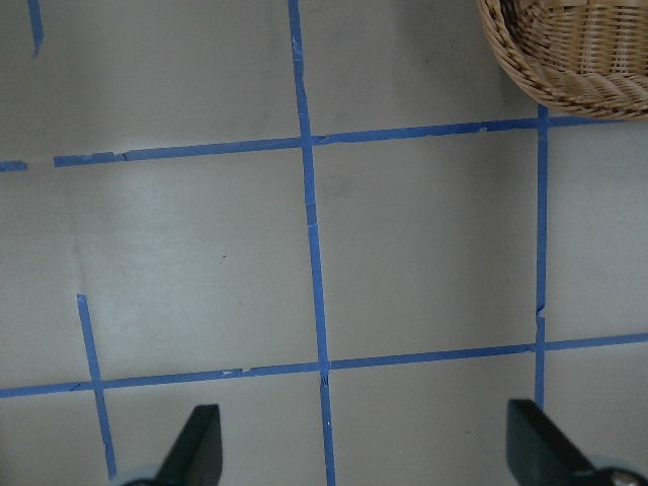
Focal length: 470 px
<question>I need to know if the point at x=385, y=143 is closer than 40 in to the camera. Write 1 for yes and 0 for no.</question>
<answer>1</answer>
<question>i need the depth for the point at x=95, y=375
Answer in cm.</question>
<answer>about 50.8 cm</answer>
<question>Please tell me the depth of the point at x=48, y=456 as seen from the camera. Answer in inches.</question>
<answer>about 20.7 in</answer>
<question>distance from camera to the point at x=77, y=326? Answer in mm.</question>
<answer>about 497 mm</answer>
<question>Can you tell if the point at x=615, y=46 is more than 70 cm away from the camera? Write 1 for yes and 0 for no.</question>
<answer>0</answer>
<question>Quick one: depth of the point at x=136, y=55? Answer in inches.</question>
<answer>about 17.6 in</answer>
